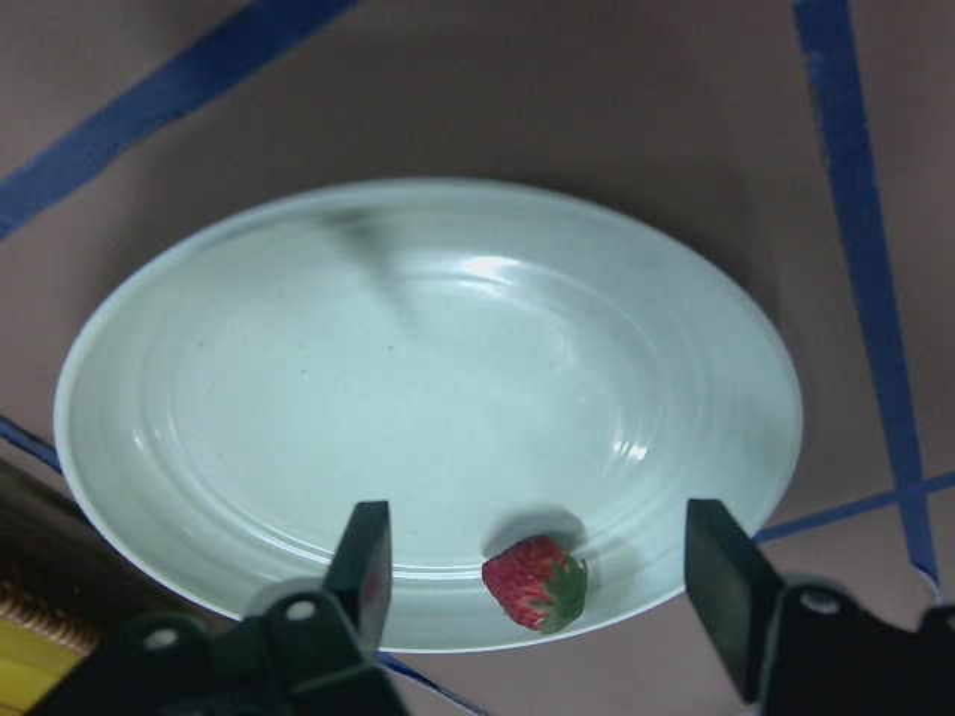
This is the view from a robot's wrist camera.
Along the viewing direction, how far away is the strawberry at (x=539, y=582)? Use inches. Approximately 9 in.
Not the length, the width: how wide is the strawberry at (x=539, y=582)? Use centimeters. Approximately 3 cm.
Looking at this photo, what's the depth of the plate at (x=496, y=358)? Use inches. Approximately 7 in.
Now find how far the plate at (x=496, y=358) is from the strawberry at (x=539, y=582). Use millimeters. Approximately 88 mm.
